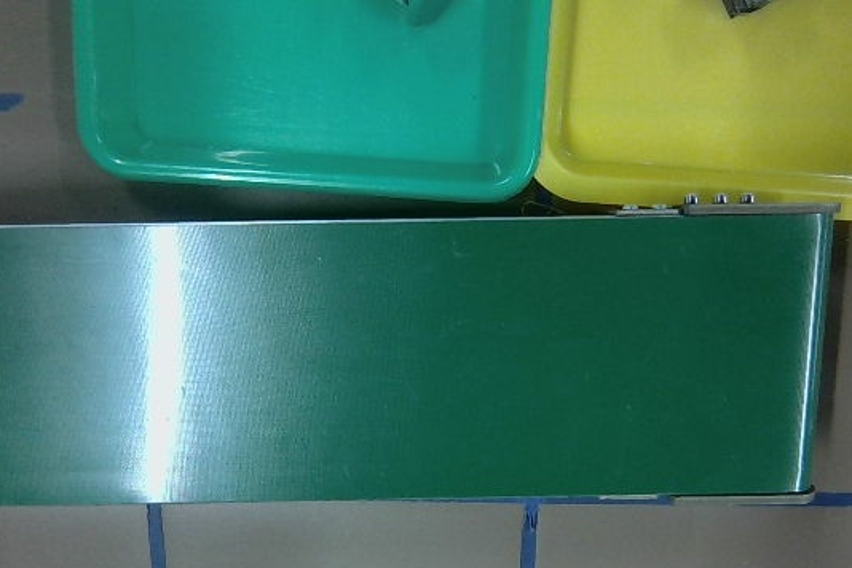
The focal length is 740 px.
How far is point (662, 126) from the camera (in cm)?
42.6
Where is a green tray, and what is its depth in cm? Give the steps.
Pixel: (281, 86)
Edges: (77, 94), (543, 94)
Apparent size = 543 − 77 = 466 px
Actual size ≈ 25.1 cm
Depth = focal length × actual size ÷ apparent size = 740 × 25.1 ÷ 466 = 39.9 cm
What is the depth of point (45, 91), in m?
0.421
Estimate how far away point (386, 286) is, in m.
0.380
